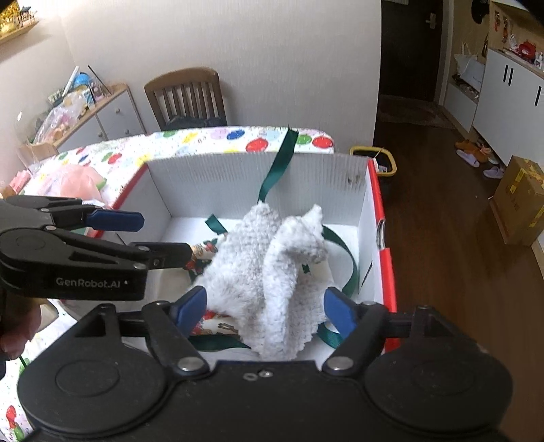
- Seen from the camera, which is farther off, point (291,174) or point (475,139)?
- Point (475,139).
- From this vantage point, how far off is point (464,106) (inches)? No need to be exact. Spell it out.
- Sixty-three inches.
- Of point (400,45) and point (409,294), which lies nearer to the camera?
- Point (409,294).
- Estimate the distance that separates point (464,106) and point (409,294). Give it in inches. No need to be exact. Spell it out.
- Seventy-nine inches.
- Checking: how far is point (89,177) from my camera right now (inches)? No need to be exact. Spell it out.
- Fifteen inches.
